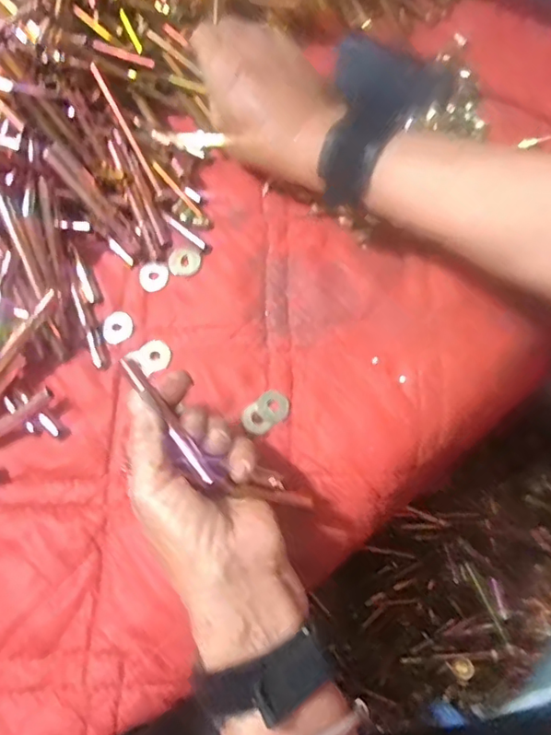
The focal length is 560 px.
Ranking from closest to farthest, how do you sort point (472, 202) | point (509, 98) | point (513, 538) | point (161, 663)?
1. point (472, 202)
2. point (161, 663)
3. point (509, 98)
4. point (513, 538)

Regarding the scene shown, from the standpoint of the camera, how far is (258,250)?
16.48 inches

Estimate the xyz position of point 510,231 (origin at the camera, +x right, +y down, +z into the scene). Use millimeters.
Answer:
(125, -72, 297)

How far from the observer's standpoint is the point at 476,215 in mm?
307

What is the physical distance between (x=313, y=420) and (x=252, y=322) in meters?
0.083

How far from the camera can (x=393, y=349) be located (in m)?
0.386

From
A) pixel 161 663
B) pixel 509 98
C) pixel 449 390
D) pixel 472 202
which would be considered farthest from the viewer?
pixel 509 98

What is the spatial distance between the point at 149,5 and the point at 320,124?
19.1 centimetres

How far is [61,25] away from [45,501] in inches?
13.55

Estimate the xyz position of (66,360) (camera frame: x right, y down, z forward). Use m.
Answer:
(-0.150, -0.005, 0.402)

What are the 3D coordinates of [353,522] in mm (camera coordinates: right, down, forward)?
(51, 101, 365)

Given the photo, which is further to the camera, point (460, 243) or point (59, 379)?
point (59, 379)

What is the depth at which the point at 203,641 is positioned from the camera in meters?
0.264

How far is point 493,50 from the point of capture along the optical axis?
0.453m

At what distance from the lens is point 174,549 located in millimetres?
274

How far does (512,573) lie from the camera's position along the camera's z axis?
648 mm

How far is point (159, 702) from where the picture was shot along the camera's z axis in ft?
1.101

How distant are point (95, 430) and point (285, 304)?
16.0 cm

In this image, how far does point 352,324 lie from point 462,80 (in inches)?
8.57

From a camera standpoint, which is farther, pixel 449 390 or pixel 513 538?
pixel 513 538

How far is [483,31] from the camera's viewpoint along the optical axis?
455 millimetres

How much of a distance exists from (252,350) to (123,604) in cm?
18.4
